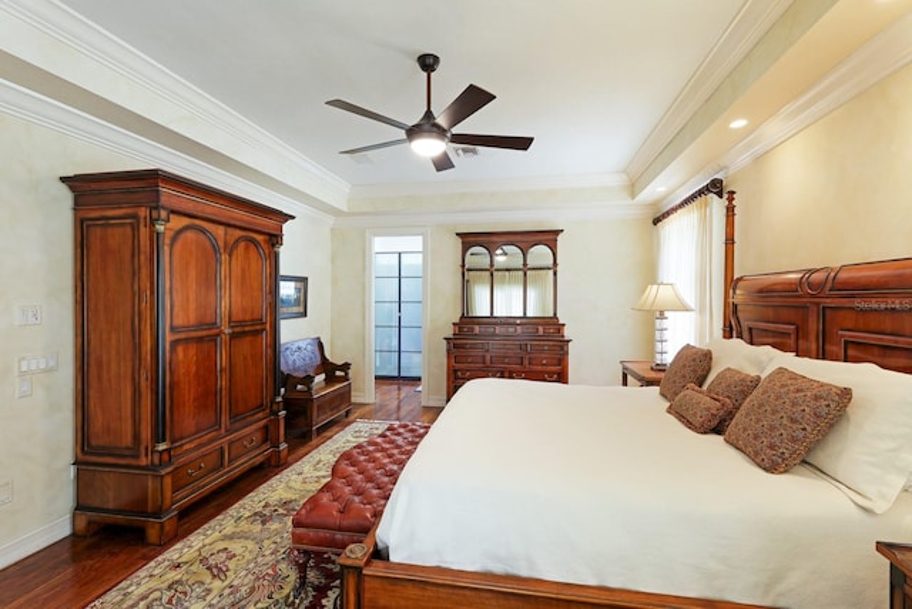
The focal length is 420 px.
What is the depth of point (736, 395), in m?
2.057
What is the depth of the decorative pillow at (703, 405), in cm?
206.3
